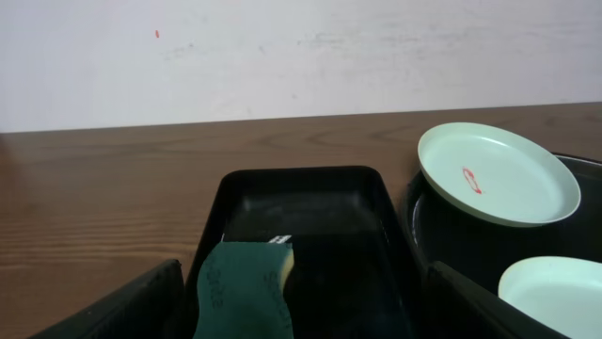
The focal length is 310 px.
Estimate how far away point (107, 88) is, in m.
0.53
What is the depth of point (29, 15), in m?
0.47
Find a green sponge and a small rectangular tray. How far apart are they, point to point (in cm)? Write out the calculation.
Green sponge: pixel (245, 269), depth: about 24.8 cm
Small rectangular tray: pixel (352, 287), depth: about 27.2 cm
Gap across the image: about 9.3 cm
Depth gap = 27.2 - 24.8 = 2.4 cm
Total distance = sqrt(gap across the image^2 + depth gap^2) = sqrt(9.3^2 + 2.4^2) = 9.6 cm
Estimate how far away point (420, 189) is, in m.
0.38
